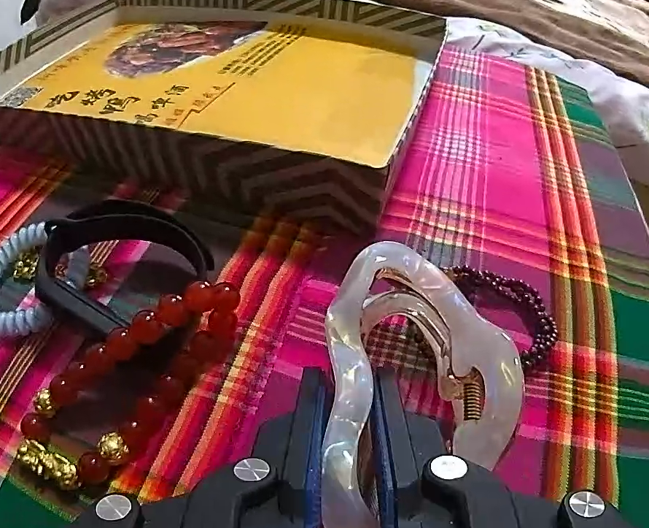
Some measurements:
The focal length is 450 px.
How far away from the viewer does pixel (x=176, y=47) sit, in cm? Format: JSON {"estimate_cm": 31.3}
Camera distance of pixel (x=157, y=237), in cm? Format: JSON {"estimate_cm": 15.9}
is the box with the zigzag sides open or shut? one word Open
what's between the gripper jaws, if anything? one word Clip
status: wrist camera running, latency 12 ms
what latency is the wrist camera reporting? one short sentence The wrist camera latency is 12 ms.
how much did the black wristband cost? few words Can't tell from the photo
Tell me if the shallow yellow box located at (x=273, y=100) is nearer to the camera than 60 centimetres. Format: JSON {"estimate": true}
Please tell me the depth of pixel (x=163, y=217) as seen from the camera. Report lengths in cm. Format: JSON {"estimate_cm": 15.7}
